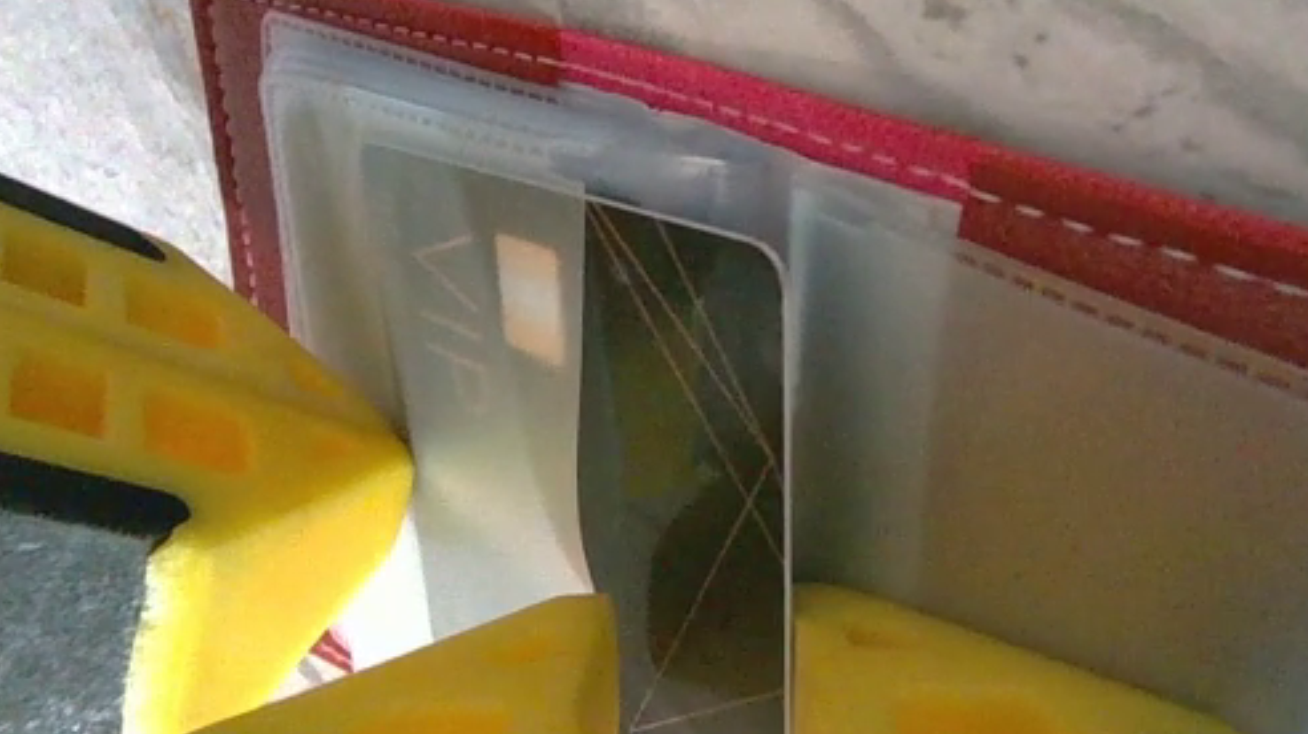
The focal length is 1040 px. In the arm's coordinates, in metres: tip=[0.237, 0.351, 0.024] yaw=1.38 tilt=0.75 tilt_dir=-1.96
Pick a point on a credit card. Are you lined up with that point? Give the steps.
Credit card: pixel (684, 376)
Spot straight below the gripper: (698, 636)
Offset right in the image ≈ -0.001 m
Offset up in the image ≈ 0.026 m
Image right, in the arm's axes = (cos(yaw), sin(yaw)) = (cos(1.38), sin(1.38)) = (0.190, 0.982)
Image up, in the arm's axes = (-sin(yaw), cos(yaw)) = (-0.982, 0.190)
Move = offset right × image right + offset up × image up = -0.001 × (0.190, 0.982) + 0.026 × (-0.982, 0.190) = (-0.026, 0.004) m
Target = tip + move = (0.237, 0.351) + (-0.026, 0.004) = (0.211, 0.355) m
Length of the move = √((-0.026)² + 0.004²) = 0.026 m
Lined up (within 0.02 m)? 0.026 ≥ 0.02, so no
